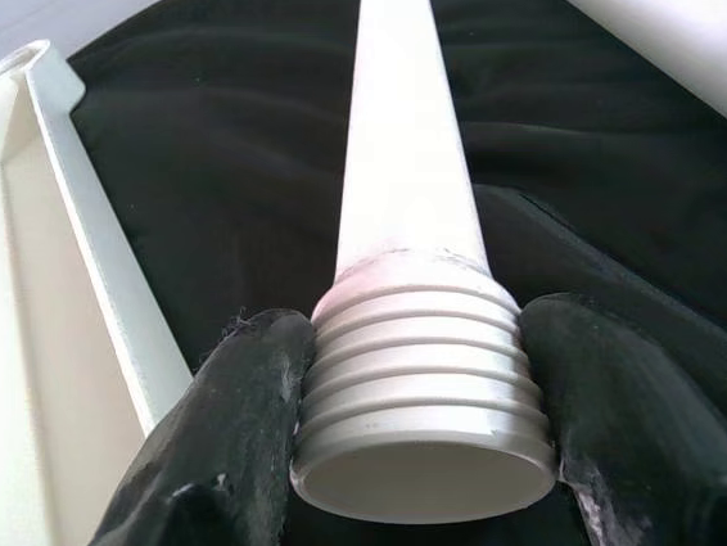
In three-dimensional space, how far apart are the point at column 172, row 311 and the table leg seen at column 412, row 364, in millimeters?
124 millimetres
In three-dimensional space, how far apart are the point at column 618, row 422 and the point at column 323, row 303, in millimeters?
61 millimetres
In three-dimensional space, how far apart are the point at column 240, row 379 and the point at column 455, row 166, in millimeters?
90 millimetres
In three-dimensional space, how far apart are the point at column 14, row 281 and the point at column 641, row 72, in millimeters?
263 millimetres
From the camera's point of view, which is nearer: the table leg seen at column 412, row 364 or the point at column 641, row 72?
The table leg seen at column 412, row 364
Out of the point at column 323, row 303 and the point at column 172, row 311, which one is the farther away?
The point at column 172, row 311
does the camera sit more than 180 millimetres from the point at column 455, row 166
No
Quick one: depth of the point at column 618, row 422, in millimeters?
62 millimetres
